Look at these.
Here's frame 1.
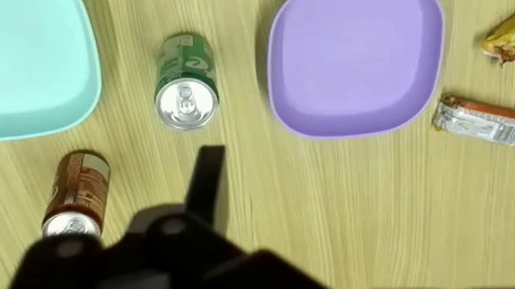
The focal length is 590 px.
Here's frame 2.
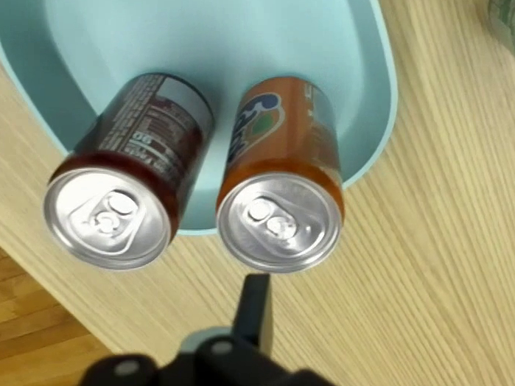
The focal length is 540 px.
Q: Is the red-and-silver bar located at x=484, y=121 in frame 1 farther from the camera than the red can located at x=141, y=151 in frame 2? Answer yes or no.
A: yes
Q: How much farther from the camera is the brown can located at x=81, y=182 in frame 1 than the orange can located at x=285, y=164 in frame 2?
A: 36.8 cm
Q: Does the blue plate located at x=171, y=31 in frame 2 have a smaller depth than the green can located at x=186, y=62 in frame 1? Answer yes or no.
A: yes
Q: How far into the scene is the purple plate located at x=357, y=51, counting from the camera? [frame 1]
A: 62.2 cm
